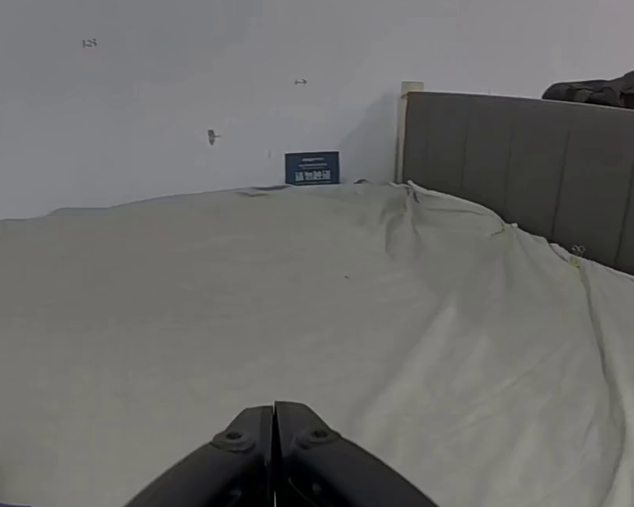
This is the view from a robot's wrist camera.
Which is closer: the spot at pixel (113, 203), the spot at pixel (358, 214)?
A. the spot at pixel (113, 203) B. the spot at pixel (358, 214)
B.
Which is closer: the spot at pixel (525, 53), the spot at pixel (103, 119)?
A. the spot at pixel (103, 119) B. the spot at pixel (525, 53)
A.
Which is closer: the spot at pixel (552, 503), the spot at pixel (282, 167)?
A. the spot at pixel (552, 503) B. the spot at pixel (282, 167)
A.
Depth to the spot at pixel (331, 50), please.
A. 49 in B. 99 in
A.
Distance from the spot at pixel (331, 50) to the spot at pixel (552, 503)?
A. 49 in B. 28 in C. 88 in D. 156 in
A.
